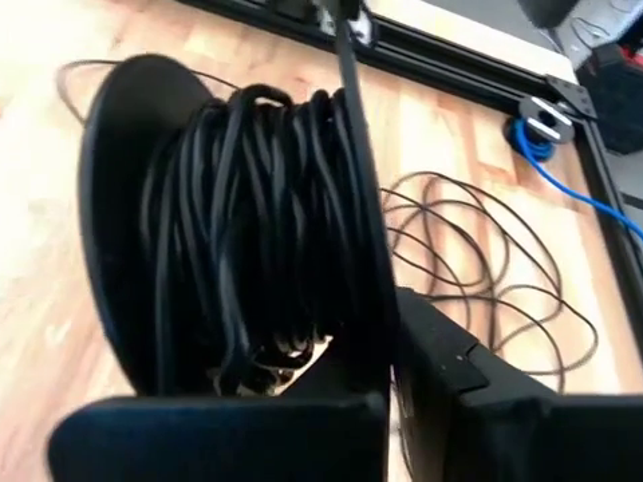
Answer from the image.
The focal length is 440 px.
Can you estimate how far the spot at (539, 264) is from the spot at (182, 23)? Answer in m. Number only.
0.407

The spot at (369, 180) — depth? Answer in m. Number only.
0.083

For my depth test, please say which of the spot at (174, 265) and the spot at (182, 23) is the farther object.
spot at (182, 23)

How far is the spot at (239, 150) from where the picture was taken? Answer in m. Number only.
0.088

